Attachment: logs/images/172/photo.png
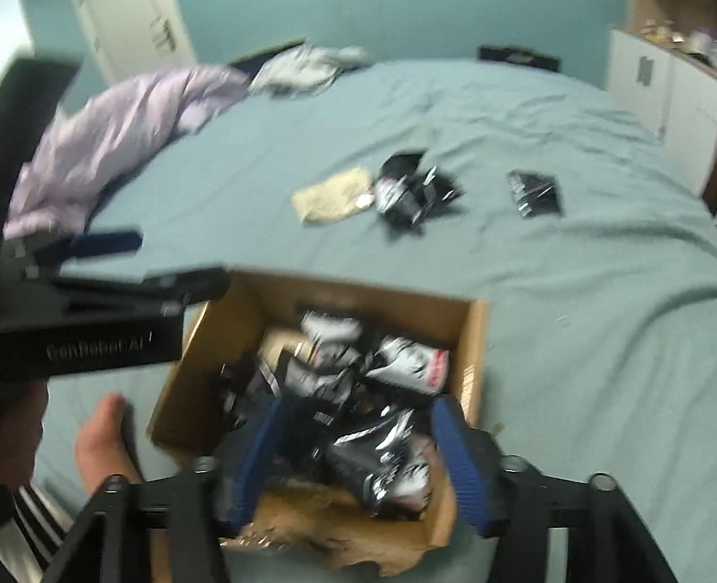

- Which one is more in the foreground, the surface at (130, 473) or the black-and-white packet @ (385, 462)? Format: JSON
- {"value": "black-and-white packet @ (385, 462)"}
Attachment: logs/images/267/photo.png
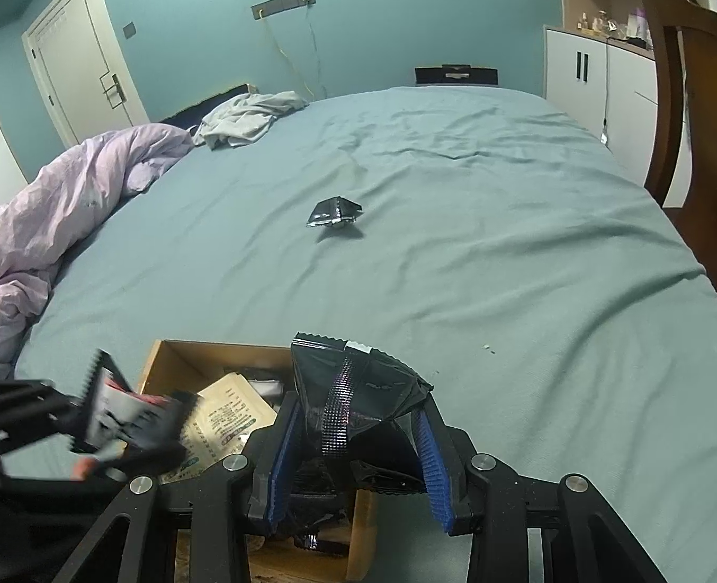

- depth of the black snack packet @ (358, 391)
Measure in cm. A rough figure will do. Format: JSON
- {"value_cm": 10}
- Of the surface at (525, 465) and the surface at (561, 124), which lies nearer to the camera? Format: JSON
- {"value": "surface at (525, 465)"}
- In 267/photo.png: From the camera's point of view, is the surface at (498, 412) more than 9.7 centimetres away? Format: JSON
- {"value": true}
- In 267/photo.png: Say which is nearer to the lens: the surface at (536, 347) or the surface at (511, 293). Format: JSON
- {"value": "surface at (536, 347)"}
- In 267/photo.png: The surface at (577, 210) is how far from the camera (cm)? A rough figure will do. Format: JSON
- {"value_cm": 34}
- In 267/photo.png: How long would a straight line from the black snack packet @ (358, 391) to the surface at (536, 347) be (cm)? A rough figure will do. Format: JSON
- {"value_cm": 20}
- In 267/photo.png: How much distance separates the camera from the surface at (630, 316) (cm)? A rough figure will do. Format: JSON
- {"value_cm": 24}
